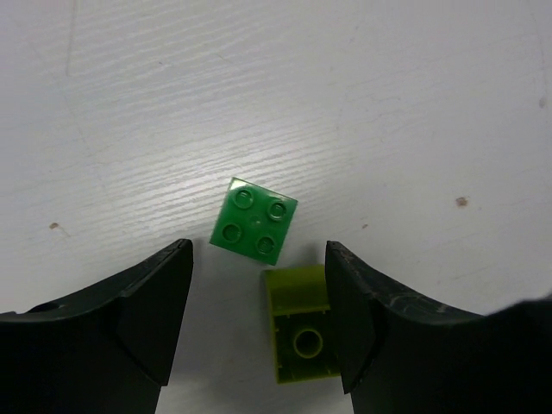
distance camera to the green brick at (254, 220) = 0.149 meters
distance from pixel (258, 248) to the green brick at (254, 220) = 0.012 meters
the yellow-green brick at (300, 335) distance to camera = 0.152 meters
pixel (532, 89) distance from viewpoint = 0.186 meters
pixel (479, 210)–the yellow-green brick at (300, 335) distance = 0.118 meters
